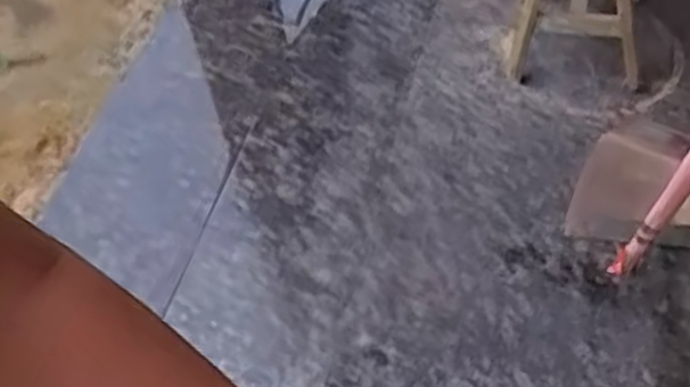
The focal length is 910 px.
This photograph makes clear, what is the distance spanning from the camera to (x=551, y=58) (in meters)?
1.454

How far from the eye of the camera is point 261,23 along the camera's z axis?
5.587ft

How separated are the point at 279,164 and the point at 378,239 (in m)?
0.232

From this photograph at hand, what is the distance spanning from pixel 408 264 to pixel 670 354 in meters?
0.405

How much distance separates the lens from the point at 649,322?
1238 mm

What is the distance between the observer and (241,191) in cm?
151.7

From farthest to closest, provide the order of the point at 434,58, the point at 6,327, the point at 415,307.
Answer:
the point at 434,58
the point at 415,307
the point at 6,327

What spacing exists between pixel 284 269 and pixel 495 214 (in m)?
0.331

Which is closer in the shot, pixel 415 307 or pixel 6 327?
pixel 6 327

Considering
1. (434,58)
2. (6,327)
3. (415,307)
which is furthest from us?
(434,58)

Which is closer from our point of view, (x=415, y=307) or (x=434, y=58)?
(x=415, y=307)

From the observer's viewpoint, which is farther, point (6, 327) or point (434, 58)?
point (434, 58)

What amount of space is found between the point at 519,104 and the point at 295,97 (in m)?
0.382

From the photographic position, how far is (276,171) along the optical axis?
1.518 m

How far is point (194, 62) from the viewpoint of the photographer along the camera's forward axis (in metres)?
1.670

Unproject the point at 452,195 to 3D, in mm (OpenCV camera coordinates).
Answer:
(168, 3, 1409)

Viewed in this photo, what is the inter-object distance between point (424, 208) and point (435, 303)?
0.159 metres

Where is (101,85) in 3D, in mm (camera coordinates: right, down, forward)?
(-501, -228, 2089)

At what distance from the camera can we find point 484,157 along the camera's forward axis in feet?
4.725

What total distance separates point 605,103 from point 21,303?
1195mm

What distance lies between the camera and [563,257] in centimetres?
130.8

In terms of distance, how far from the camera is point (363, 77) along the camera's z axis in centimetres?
156.1

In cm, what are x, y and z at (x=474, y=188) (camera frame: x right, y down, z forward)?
(20.2, -0.8, 141.0)
